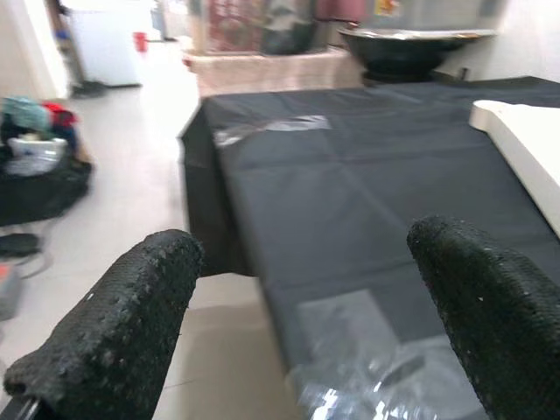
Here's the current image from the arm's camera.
Find the depth of the surface at 365,19.
I'd say 106.9 cm.
how far away is the surface at 365,19 from the surface at 245,129
Roughly 75.3 cm in a straight line.
The surface at 31,377 from the surface at 248,241, distance?
roughly 28.2 cm
Tell me the distance between the camera and the surface at 393,373.
About 21.6 cm from the camera.
Which of the surface at 500,50 or the surface at 245,129 is the shorter distance from the camera?
The surface at 245,129 is in front.
